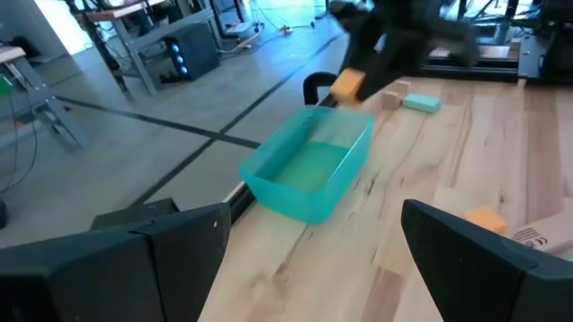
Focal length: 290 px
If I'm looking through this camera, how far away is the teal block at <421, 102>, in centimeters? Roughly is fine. Roughly 53 centimeters
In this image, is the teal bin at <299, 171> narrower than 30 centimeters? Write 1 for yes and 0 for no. 1
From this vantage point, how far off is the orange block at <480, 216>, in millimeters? Roughly 310 millimeters
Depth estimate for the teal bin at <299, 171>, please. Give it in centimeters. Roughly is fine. Roughly 46 centimeters
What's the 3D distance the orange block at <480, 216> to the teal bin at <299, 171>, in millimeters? Roughly 248 millimeters
